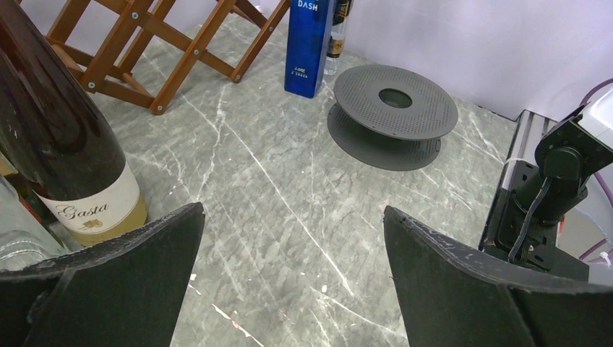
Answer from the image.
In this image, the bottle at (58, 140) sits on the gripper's left.
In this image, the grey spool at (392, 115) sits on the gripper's right.
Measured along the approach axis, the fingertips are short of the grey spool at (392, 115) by 0.28 meters.
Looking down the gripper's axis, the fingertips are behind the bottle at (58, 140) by 0.08 meters.
